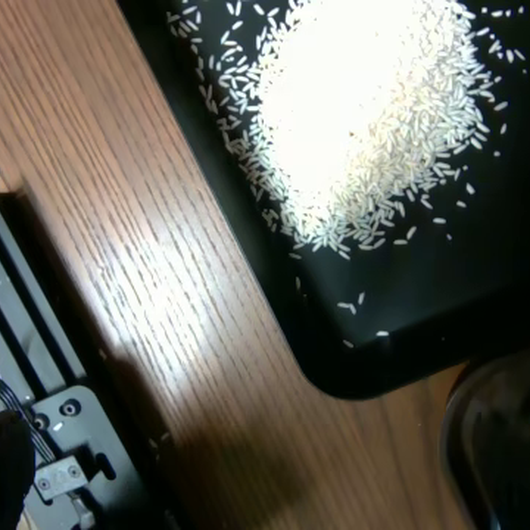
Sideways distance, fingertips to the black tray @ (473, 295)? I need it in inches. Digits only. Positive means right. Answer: 4.2
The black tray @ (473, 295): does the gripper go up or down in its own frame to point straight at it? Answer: down
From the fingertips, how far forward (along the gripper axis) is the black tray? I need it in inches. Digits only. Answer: 5.0
